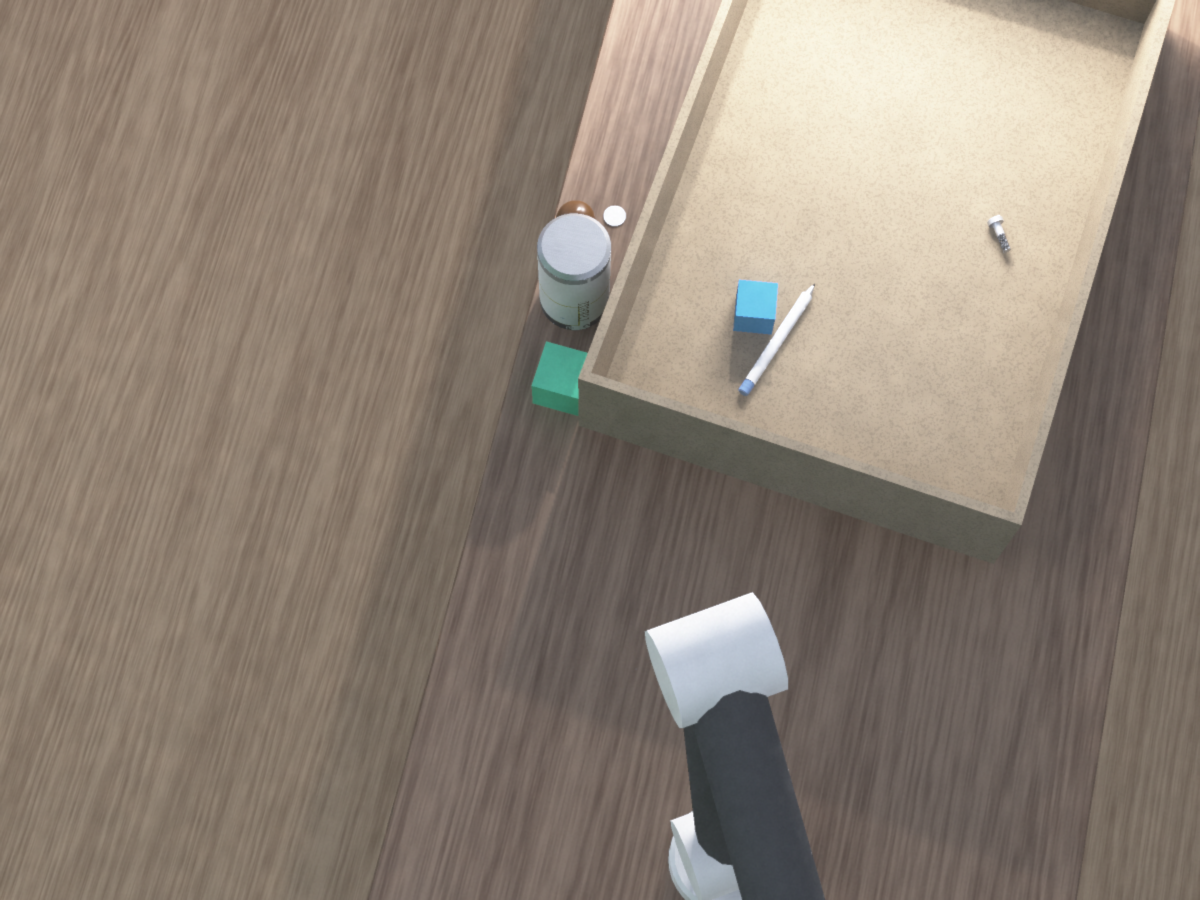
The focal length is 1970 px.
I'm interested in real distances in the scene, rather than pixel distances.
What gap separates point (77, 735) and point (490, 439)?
68.1 centimetres

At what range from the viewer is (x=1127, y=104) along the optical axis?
73.79 inches

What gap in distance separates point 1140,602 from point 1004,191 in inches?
37.75

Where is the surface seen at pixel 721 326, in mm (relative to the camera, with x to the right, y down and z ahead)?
(115, -117, 1860)

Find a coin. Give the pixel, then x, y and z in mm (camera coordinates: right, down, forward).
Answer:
(614,216), at (14, -225, 1898)

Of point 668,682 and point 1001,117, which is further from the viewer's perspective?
point 1001,117

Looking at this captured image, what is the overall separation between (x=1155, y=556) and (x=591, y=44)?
1.11 meters

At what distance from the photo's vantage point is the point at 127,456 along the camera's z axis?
8.975ft

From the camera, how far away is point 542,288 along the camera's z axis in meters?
1.81

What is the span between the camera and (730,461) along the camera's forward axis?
5.832 feet

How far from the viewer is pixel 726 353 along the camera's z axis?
6.073ft

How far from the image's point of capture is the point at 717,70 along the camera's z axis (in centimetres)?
191.4

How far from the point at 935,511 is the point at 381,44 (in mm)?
1535

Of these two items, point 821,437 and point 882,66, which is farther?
point 882,66

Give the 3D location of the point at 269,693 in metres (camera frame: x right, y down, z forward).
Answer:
(-0.441, 0.325, 2.627)

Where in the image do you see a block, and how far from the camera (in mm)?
(755,307), 1827 mm

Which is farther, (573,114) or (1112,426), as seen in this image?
(573,114)

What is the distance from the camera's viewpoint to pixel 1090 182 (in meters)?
1.91

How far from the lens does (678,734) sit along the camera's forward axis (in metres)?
1.74
